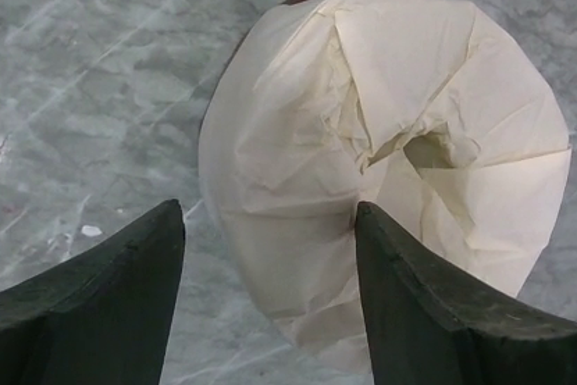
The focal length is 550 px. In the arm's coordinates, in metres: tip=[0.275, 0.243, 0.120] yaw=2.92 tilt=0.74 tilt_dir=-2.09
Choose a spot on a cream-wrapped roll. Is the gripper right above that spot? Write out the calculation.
Cream-wrapped roll: at (392, 99)
Going straight down, the gripper lands at: (267, 216)
Gap right in the picture ≈ 0.033 m
Gap up in the picture ≈ 0.031 m
Picture right, in the arm's axes = (cos(yaw), sin(yaw)) = (cos(2.92), sin(2.92)) = (-0.976, 0.220)
Picture up, in the arm's axes = (-sin(yaw), cos(yaw)) = (-0.220, -0.976)
Move = gap right × picture right + gap up × picture up = 0.033 × (-0.976, 0.220) + 0.031 × (-0.220, -0.976) = (-0.039, -0.023) m
Target = tip + move = (0.275, 0.243) + (-0.039, -0.023) = (0.236, 0.220) m
Distance to move = √((-0.039)² + (-0.023)²) = 0.045 m
Lined up (within 0.02 m)? 0.045 ≥ 0.02, so no
